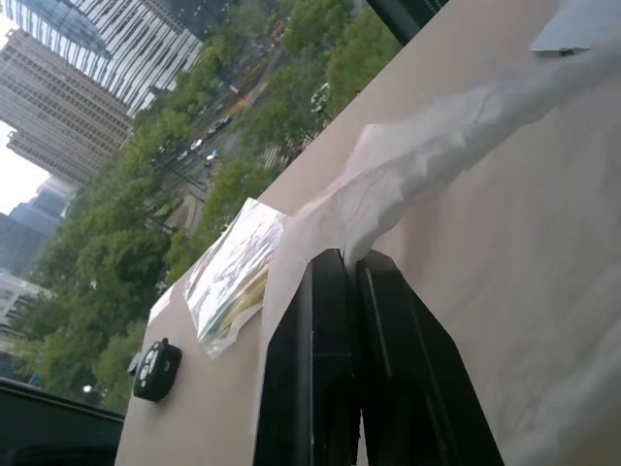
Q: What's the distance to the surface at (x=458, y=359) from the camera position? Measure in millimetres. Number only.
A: 63
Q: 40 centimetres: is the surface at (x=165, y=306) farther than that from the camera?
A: Yes
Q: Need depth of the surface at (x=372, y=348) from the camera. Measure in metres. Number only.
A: 0.064
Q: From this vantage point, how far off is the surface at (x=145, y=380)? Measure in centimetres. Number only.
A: 43.3
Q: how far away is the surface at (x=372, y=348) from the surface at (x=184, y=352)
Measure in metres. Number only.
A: 0.435
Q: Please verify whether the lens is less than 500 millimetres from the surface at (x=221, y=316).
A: Yes
